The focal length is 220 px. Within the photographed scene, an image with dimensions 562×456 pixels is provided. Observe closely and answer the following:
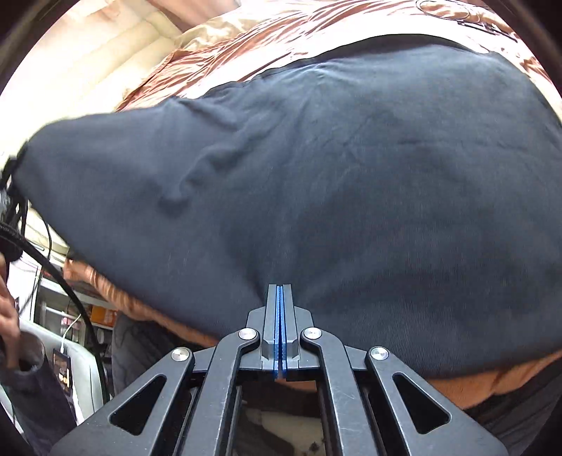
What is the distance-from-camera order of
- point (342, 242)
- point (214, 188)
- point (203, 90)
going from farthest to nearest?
point (203, 90) → point (214, 188) → point (342, 242)

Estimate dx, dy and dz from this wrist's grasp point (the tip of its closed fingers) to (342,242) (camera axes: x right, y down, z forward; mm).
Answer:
(40, -32, 8)

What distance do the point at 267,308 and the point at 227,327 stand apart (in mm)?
55

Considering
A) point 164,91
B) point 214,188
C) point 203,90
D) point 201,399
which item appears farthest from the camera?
point 164,91

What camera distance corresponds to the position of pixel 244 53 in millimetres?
423

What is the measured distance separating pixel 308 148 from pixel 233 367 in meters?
0.17

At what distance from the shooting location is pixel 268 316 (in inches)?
3.68

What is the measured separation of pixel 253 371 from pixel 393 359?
49 millimetres

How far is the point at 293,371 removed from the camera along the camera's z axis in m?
0.07

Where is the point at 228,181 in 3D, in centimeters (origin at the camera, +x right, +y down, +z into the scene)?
(-4.2, -4.5, 18.5)

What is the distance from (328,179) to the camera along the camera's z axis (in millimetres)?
156

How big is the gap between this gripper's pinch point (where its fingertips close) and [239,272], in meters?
0.04

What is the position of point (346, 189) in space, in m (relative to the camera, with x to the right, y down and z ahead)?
(0.047, -0.031, 0.147)

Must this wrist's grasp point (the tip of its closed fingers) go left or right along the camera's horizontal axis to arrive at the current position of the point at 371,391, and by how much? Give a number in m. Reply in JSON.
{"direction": "right", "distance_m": 0.030}

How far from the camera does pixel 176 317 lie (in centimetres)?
14.4

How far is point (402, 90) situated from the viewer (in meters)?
0.15

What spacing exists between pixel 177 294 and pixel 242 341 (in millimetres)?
94

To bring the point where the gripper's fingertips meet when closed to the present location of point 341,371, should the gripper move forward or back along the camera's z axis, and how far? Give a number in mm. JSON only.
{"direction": "back", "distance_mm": 71}

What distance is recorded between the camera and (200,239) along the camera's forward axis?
167 millimetres

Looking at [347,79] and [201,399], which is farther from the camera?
[347,79]

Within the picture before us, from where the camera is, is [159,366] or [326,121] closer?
[159,366]

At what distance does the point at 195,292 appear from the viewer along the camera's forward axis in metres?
0.15

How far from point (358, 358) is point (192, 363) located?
0.195 ft

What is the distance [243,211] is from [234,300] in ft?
0.22

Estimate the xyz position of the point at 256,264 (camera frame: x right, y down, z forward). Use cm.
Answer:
(-1.4, 2.1, 15.4)

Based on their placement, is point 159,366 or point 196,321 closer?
point 159,366

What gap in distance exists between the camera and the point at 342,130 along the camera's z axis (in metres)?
0.17
